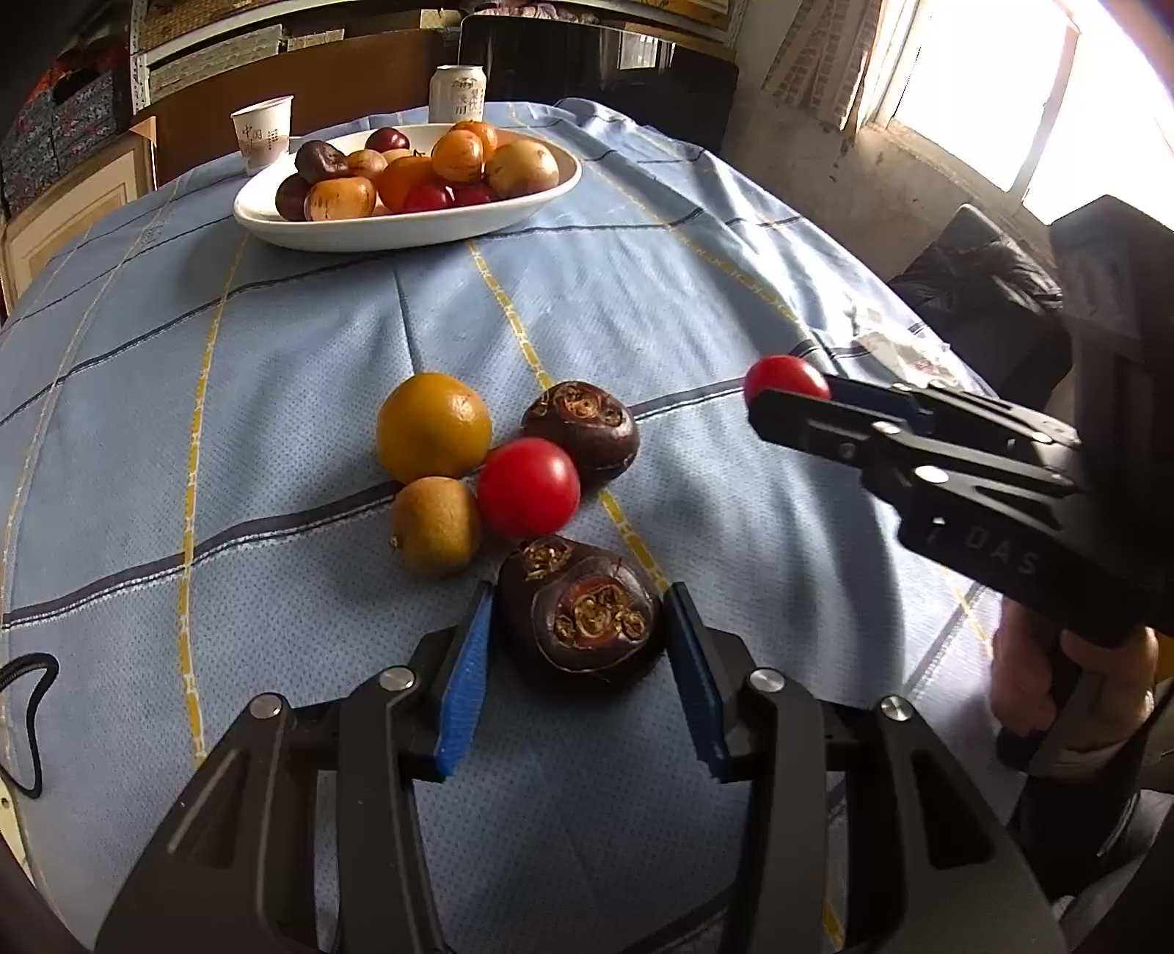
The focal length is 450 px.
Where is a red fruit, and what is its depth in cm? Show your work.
Location: (527, 488)
Endpoints: (477, 497), (577, 477)
Size in the image = sqrt((577 - 477)^2 + (497 - 477)^2) = 102 px
Real size ≈ 3.0 cm
Depth = focal length * real size / size in the image = 450 * 3.0 / 102 = 13.2 cm
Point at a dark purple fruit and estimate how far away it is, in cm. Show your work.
Location: (580, 610)
Endpoints: (498, 606), (658, 615)
Size in the image = sqrt((658 - 498)^2 + (615 - 606)^2) = 160 px
Real size ≈ 4.1 cm
Depth = focal length * real size / size in the image = 450 * 4.1 / 160 = 11.5 cm
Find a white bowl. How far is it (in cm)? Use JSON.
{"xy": [405, 230], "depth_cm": 19.4}
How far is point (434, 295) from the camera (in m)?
0.206
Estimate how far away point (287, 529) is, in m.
0.130
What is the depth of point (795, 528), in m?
0.164
